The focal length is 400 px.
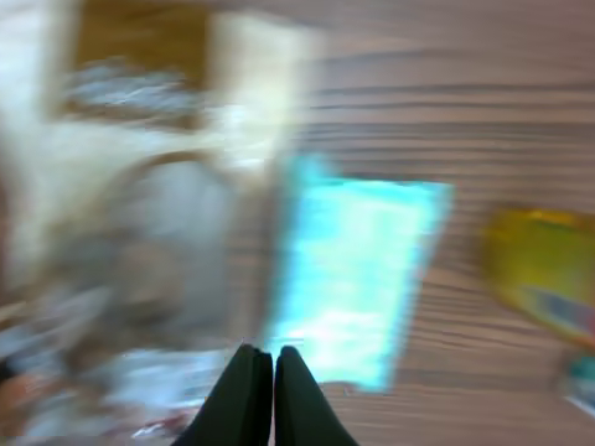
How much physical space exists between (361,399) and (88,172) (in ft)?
0.685

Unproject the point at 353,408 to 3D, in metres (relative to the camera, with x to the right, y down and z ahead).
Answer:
(0.036, 0.118, 0.260)

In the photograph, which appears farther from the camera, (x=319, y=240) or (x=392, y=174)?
(x=392, y=174)

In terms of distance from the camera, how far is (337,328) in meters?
0.219

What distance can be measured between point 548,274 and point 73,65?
241 millimetres

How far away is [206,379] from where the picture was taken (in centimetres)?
19.6

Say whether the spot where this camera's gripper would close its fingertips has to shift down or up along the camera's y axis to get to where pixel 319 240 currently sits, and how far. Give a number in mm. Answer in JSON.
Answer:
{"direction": "up", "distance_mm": 25}

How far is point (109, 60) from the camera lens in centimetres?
16.1

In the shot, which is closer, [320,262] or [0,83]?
[0,83]

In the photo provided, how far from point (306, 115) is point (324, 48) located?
0.035 m

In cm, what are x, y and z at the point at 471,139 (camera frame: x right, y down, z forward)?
(9.9, -4.8, 23.9)

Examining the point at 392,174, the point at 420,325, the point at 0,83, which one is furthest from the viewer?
the point at 420,325

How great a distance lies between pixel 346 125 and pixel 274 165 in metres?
0.049

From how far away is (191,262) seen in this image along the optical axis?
0.187 m

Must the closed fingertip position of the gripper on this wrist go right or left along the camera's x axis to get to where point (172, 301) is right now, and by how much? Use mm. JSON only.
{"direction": "left", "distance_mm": 50}

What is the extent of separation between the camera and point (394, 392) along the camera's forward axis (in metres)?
0.263

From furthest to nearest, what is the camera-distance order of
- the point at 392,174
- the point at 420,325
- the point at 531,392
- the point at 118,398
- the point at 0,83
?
the point at 531,392 → the point at 420,325 → the point at 392,174 → the point at 118,398 → the point at 0,83

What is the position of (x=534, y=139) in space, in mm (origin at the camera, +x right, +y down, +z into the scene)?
(139, -49, 247)

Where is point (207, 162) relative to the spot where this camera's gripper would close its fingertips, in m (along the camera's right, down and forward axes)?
(-0.033, -0.062, 0.089)

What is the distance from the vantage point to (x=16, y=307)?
0.180m

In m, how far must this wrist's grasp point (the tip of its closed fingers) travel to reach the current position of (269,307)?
0.127

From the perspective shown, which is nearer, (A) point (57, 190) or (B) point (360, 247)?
(A) point (57, 190)

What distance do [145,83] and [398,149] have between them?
0.138 m

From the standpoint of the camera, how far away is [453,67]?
0.749ft

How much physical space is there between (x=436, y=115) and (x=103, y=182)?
17.9 centimetres

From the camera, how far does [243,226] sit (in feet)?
0.650

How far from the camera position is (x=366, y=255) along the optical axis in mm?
212
